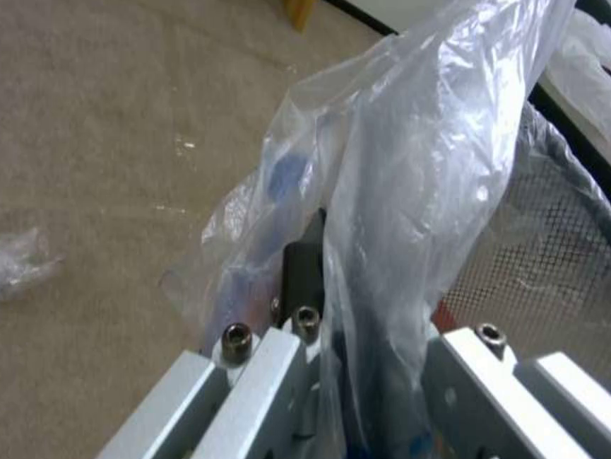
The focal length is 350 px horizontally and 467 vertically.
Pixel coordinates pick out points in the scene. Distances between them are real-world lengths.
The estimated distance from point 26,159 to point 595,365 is 75.5 centimeters.
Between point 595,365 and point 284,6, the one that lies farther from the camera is point 284,6.
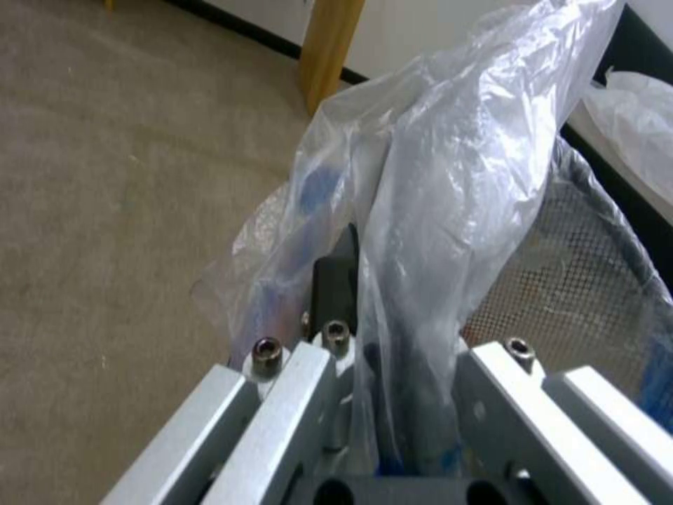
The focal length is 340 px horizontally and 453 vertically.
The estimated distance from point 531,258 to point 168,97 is 104.5 centimeters.
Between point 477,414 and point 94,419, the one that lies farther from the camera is point 94,419.
